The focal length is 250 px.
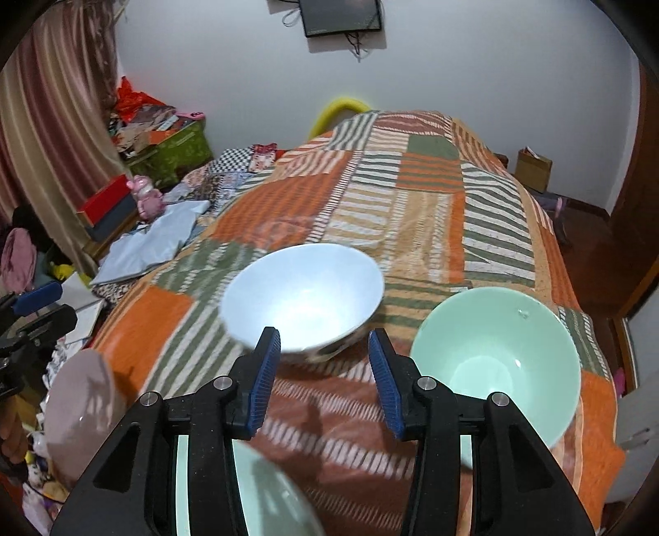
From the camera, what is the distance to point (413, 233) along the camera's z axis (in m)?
0.32

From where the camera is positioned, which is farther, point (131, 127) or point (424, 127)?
point (131, 127)

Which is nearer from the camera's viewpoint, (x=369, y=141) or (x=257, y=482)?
(x=257, y=482)

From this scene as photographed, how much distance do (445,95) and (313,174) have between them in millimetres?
1178

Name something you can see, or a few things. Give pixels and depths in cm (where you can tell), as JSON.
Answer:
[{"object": "mint bowl", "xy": [494, 359], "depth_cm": 17.7}, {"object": "mint plate", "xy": [268, 491]}, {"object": "cardboard box", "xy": [533, 169]}, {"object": "white bowl", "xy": [305, 297], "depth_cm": 25.5}]

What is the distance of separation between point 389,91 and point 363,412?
1465 millimetres

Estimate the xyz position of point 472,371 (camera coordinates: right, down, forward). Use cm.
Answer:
(12.8, 8.3, 17.8)

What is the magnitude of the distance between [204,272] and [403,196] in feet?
1.05

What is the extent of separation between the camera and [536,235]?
297mm

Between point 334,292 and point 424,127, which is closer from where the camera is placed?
point 334,292

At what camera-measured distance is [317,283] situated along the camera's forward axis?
0.26 metres

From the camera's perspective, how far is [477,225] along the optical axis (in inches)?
12.26

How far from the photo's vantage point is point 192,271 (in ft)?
1.07

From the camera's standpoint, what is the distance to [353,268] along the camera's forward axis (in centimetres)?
23.9

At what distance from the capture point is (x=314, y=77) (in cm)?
111.0

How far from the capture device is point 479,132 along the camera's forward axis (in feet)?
3.59

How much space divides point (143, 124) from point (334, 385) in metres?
2.03

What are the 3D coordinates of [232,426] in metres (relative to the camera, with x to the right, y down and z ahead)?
(-0.025, 0.043, 0.060)
